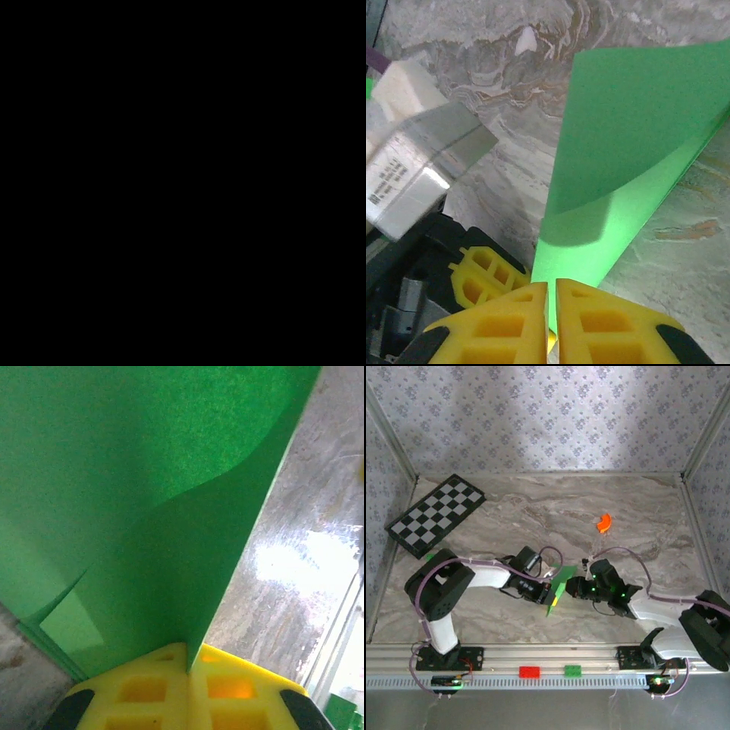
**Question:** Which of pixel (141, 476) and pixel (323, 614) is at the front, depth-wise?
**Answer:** Pixel (141, 476) is closer to the camera.

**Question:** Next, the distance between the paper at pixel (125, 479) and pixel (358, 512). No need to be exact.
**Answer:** Somewhere around 8 inches.

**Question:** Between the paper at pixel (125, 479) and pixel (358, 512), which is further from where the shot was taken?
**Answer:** The farther one is pixel (358, 512).

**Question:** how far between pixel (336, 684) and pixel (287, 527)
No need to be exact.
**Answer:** The distance is about 8 inches.

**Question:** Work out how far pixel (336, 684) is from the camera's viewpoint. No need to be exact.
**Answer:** About 10 inches from the camera.

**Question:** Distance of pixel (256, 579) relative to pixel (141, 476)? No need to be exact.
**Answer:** roughly 3 inches

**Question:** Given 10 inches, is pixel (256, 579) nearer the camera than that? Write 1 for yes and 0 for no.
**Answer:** 1

